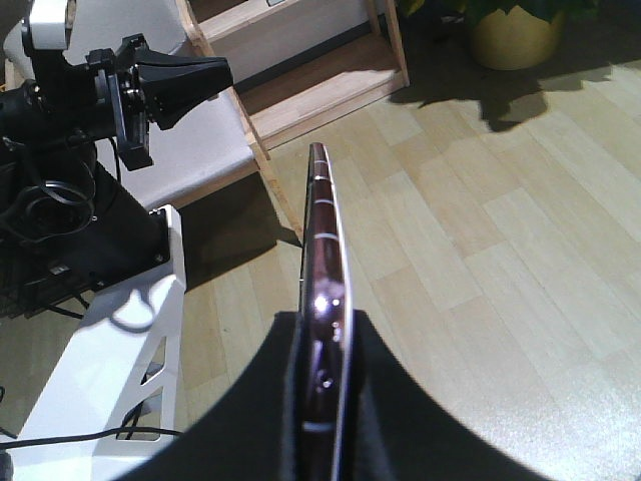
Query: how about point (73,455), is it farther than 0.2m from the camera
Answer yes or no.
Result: yes
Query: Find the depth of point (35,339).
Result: 1.6m
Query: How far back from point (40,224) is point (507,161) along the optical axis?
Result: 1.1m
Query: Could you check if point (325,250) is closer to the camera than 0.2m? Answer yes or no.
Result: yes
